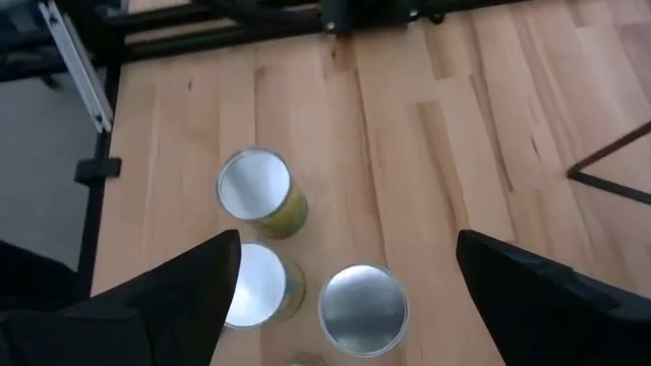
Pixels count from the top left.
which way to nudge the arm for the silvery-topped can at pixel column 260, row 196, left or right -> Left
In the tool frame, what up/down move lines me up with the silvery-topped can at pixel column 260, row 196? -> 52 millimeters down
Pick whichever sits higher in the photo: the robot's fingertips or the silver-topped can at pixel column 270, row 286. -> The robot's fingertips
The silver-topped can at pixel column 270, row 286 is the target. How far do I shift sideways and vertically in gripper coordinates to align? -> 53 millimeters left, 108 millimeters down
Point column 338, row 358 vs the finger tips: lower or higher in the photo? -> Lower
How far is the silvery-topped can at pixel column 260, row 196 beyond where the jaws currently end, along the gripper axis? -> About 164 millimeters
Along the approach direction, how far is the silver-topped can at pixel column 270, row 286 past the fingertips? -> About 118 millimeters
